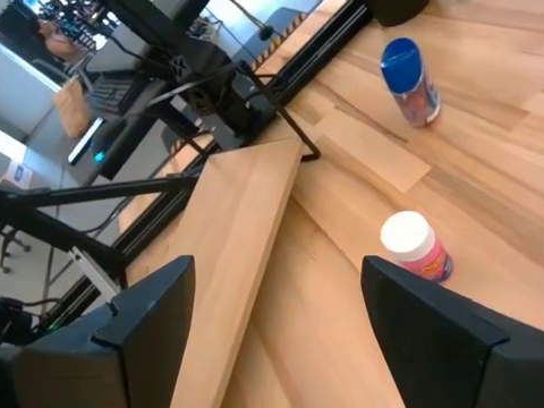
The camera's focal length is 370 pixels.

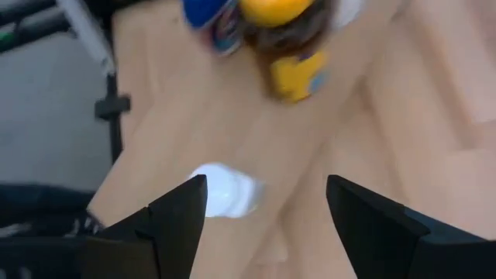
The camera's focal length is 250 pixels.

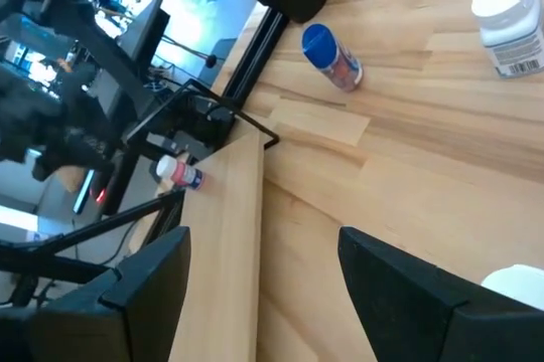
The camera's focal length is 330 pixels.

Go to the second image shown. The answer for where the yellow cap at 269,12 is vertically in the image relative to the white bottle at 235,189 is up.
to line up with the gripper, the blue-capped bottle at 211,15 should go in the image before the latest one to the right.
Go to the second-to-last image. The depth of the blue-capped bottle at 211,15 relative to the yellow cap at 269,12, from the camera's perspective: farther.
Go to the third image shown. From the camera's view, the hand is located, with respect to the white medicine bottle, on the left.
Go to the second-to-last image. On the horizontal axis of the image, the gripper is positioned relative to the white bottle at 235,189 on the right.
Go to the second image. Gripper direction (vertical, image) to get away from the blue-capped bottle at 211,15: down.
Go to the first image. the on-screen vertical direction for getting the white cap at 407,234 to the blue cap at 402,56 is up
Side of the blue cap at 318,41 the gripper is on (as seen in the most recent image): left
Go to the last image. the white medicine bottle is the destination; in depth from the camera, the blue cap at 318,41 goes closer
